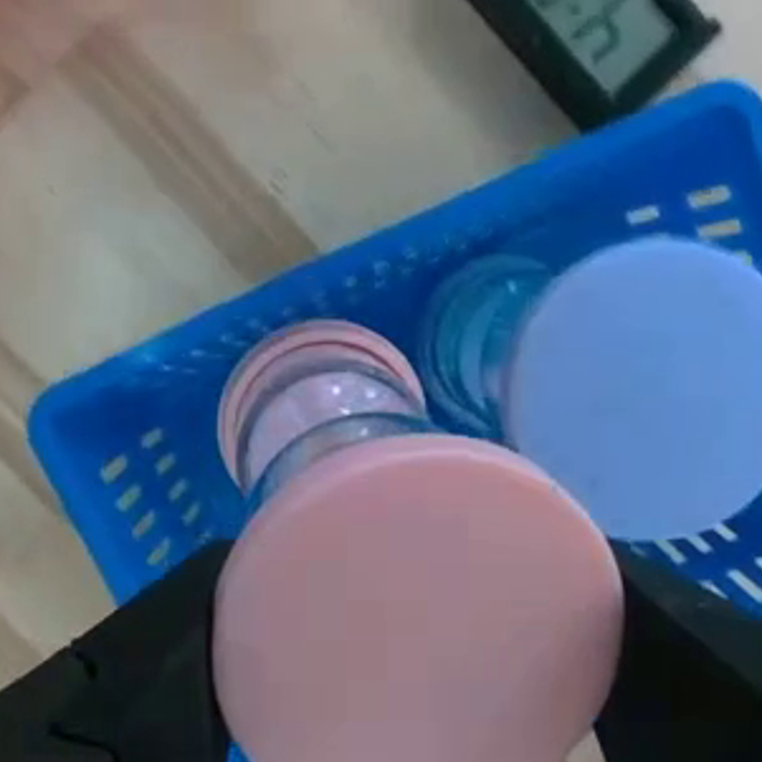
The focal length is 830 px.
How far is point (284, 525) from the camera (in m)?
0.081
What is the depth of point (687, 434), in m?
0.120
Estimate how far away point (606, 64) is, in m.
0.192
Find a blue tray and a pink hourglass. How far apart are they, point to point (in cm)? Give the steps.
Blue tray: at (170, 462), depth ≈ 20.0 cm
Pink hourglass: at (408, 624), depth ≈ 8.5 cm
Difference across the image ≈ 5.0 cm
Depth difference = 20.0 − 8.5 = 11.5 cm
Distance = √(difference across the image² + depth difference²) = √(5.0² + 11.5²) = 12.5 cm
